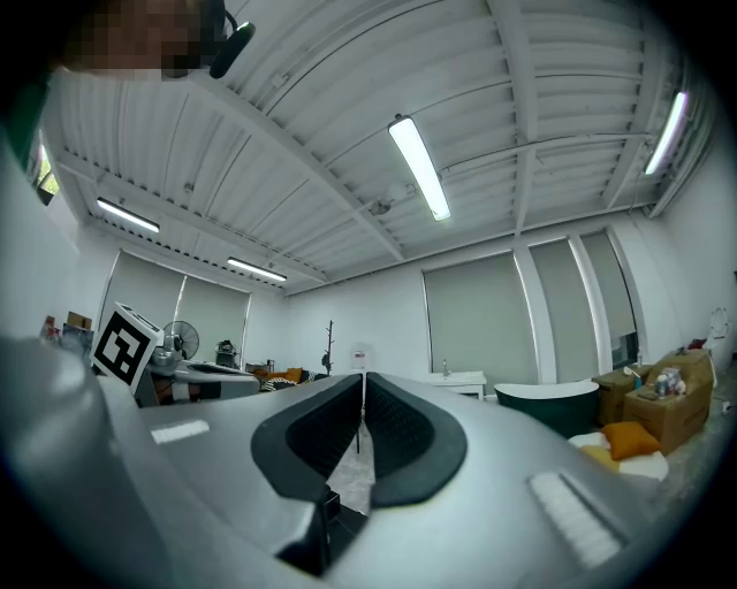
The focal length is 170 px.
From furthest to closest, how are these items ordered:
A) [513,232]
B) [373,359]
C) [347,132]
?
[373,359] > [513,232] > [347,132]

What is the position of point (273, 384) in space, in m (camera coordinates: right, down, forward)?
(-1.979, 2.110, 3.293)

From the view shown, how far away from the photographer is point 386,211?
163.3 centimetres

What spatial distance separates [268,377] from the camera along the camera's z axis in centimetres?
360.9

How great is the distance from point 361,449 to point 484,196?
333.7cm

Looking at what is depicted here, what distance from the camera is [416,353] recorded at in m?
2.581

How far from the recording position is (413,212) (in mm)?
2100

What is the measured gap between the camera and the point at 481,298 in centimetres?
231.9

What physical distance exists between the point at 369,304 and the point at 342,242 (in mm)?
1278

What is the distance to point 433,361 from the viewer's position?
2.458 m

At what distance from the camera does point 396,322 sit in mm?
2917

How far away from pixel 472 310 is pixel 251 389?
2815 millimetres

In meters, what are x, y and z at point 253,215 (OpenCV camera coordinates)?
(-1.485, -0.993, 2.030)

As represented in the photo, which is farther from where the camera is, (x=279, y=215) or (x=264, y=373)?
(x=264, y=373)

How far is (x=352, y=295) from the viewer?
3590 millimetres

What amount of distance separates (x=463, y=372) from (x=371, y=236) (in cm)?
243.0

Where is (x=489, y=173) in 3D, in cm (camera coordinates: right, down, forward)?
(136.7, -125.7, 143.4)

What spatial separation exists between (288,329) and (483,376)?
14.523 feet

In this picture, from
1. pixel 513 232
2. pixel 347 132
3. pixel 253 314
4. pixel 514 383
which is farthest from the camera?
pixel 253 314

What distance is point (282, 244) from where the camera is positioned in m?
2.715

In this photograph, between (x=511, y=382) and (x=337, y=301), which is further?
(x=337, y=301)

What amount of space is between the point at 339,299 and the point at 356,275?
2.350 feet

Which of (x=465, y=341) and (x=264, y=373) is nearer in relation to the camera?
(x=465, y=341)
